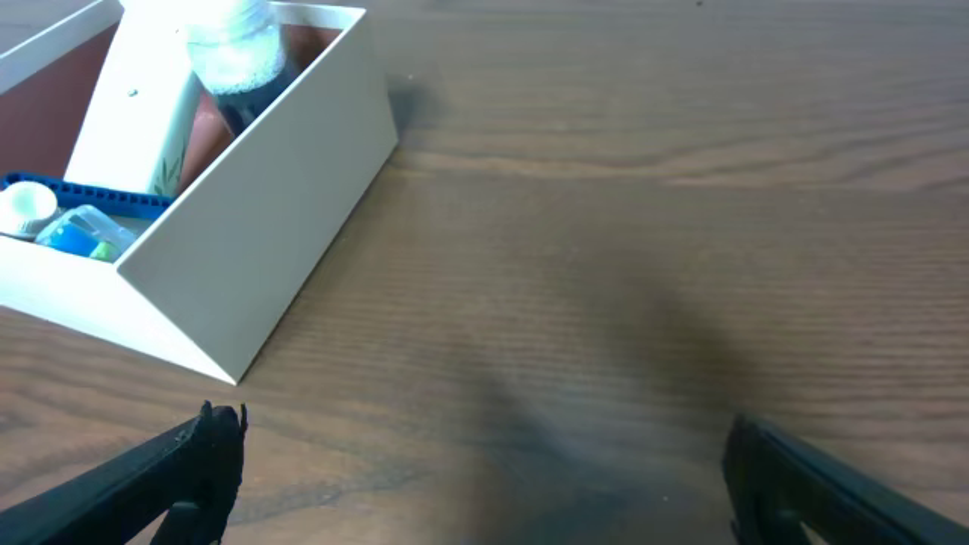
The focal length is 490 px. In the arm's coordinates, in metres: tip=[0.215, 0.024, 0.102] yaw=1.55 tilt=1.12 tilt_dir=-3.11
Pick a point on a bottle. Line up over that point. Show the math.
Bottle: at (244, 67)
Going straight down, the gripper lands: below the image
Error right in the image: about -0.112 m
Error up in the image: about 0.182 m
Image right, in the arm's axes = (cos(yaw), sin(yaw)) = (cos(1.55), sin(1.55)) = (0.021, 1.000)
Image up, in the arm's axes = (-sin(yaw), cos(yaw)) = (-1.000, 0.021)
Move = error right * image right + error up * image up = -0.112 * (0.021, 1.000) + 0.182 * (-1.000, 0.021) = (-0.184, -0.108) m
Goal = tip + move = (0.215, 0.024) + (-0.184, -0.108) = (0.031, -0.084) m
Distance to move = sqrt((-0.184)^2 + (-0.108)^2) = 0.213 m
Already lined up (within 0.02 m)? 0.213 >= 0.02, so no
